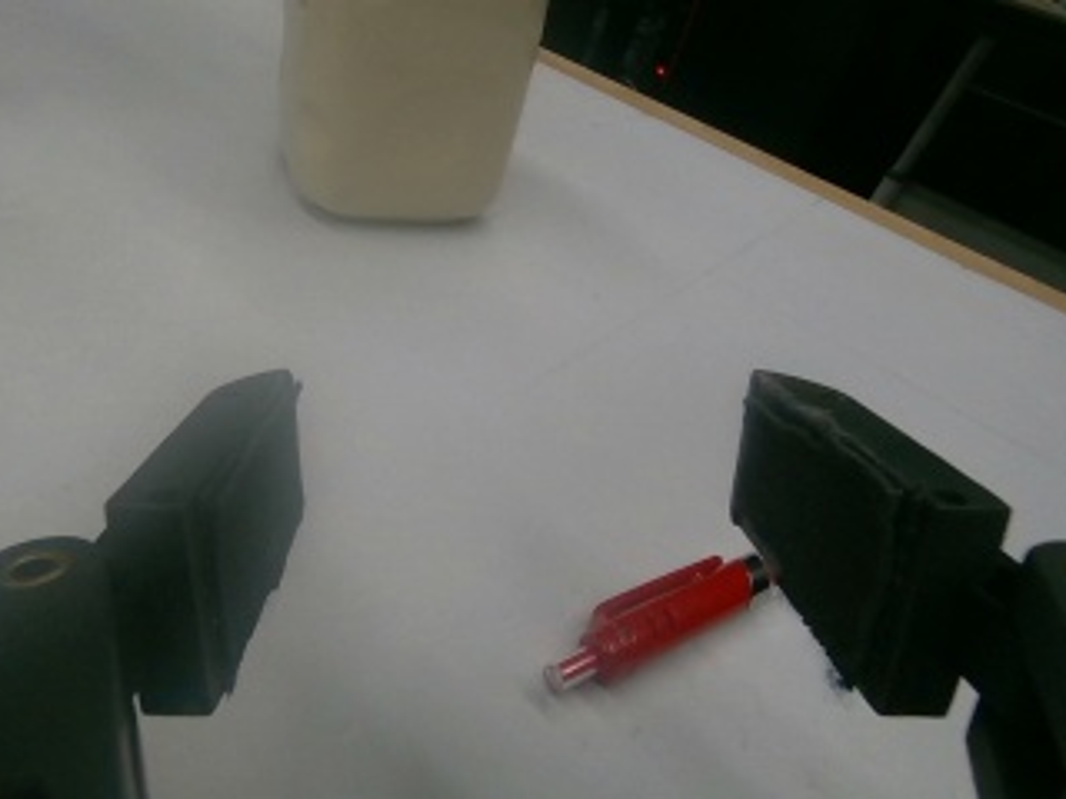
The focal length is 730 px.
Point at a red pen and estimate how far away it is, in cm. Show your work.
Position in the image: (681, 604)
Edges: (636, 588), (668, 646)
Apparent size = √((668 - 636)² + (646 - 588)²) = 66 px
Actual size ≈ 1.4 cm
Distance = focal length × actual size / apparent size = 730 × 1.4 / 66 = 15.5 cm
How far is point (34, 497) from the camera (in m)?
0.16
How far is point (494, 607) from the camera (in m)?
0.16
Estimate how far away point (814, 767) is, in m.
0.15
